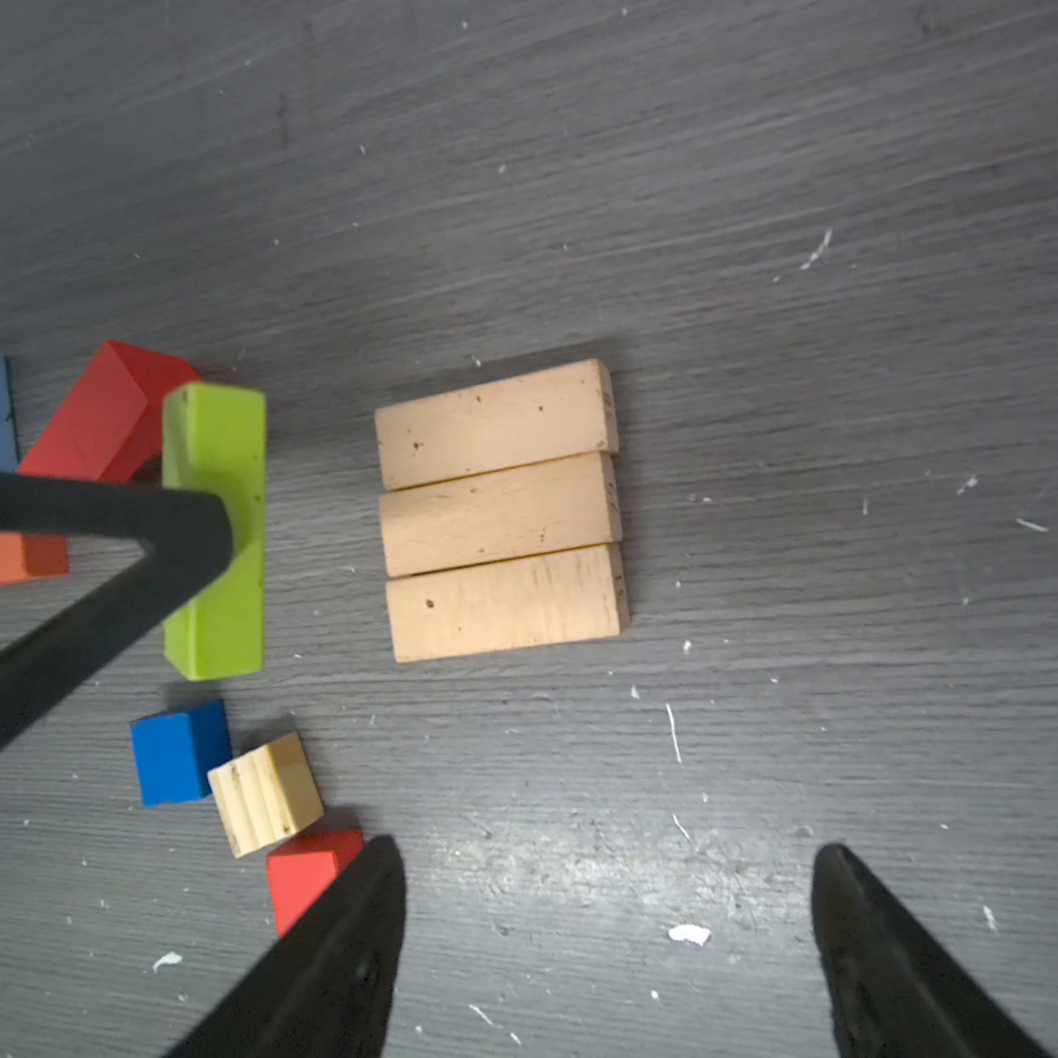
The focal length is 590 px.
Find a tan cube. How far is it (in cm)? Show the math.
Pixel: (264, 784)
Edge pixels: (219, 813), (311, 776)
Size in pixels = sqrt((311 - 219)^2 + (813 - 776)^2) = 99 px
True size: about 3.3 cm
Depth = focal length * true size / size in pixels = 590 * 3.3 / 99 = 19.7 cm
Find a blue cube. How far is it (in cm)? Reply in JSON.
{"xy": [182, 743], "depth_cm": 21.1}
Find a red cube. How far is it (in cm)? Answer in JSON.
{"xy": [311, 857], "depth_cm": 19.8}
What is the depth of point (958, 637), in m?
0.155
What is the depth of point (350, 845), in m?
0.203
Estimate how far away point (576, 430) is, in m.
0.168
